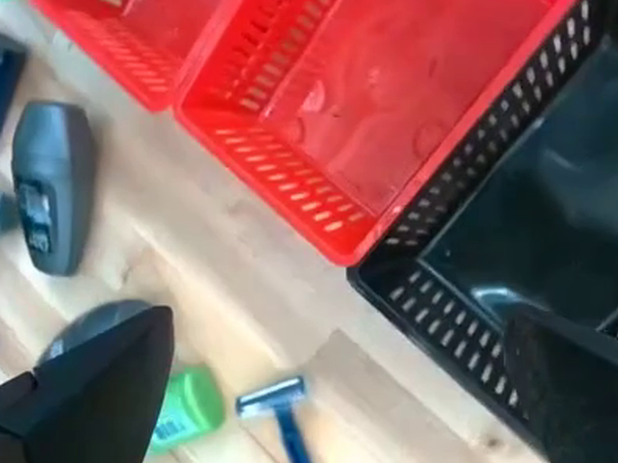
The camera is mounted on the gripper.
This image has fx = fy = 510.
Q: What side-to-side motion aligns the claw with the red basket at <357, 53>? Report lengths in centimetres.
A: 1.8 centimetres right
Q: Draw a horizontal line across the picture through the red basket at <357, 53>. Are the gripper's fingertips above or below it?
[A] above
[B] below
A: B
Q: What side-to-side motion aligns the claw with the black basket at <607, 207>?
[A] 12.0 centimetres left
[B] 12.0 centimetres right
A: B
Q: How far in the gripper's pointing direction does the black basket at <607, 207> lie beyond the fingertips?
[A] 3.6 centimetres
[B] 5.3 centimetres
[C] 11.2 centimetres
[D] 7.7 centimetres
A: C
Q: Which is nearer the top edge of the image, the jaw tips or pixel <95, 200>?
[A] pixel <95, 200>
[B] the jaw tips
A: A
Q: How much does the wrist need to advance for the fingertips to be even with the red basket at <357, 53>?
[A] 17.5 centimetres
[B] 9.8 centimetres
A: A
